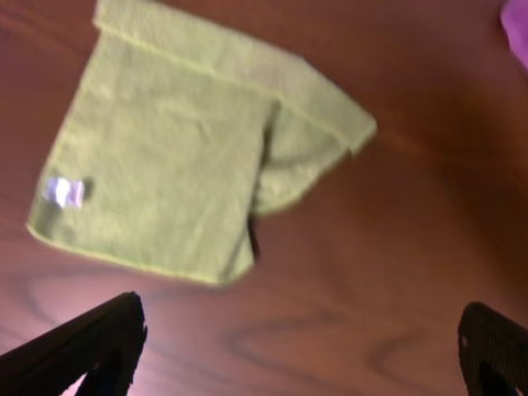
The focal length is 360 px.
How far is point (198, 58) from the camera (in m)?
0.355
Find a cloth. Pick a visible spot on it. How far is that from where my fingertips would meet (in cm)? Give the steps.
Where the fingertips would meet: at (299, 327), depth ≈ 9.5 cm
Cloth: at (173, 165), depth ≈ 34.0 cm
Forward = object depth − fingertip depth = 34.0 − 9.5 = 24.5 cm
Right of the fingertips ≈ -12.1 cm
Down from the fingertips ≈ -6.4 cm
Distance = √(forward² + right² + down²) = √(24.5² + (-12.1)² + (-6.4)²) = 28.1 cm
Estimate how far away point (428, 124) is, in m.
0.391
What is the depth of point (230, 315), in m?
0.331
